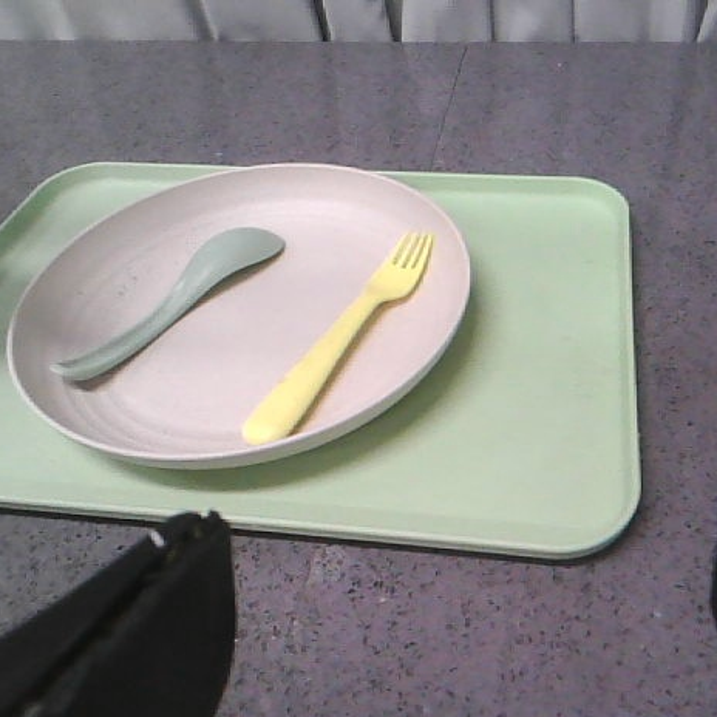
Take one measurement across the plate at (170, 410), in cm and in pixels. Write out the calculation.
True size ≈ 21.9 cm
Opposite edges: (15, 383), (466, 251)
Size in the image = √((466 − 15)² + (383 − 251)²) = 470 px
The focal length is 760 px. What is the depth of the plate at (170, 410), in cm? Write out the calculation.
Distance from the camera = focal length × true size ÷ size in the image = 760 × 21.9 ÷ 470 = 35.4 cm
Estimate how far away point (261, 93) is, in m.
0.619
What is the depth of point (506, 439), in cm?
34.1
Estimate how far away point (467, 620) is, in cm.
28.4
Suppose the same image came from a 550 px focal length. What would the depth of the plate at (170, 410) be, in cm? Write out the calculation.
Distance from the camera = focal length × true size ÷ size in the image = 550 × 21.9 ÷ 470 = 25.6 cm
